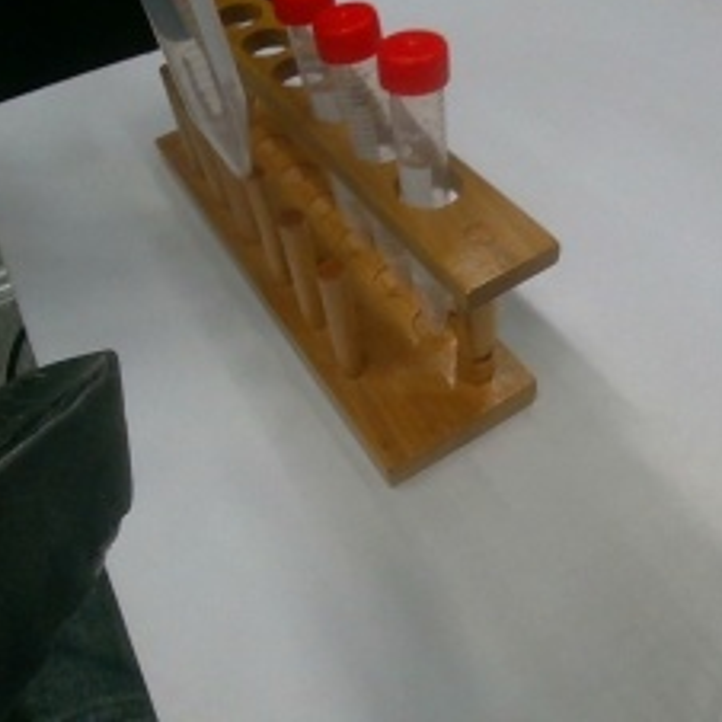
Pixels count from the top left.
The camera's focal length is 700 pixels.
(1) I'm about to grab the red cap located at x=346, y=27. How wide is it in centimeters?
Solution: Roughly 1.9 cm.
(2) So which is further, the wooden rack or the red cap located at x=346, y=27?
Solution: The wooden rack.
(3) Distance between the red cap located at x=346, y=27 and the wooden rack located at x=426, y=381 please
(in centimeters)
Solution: Roughly 12.7 cm.
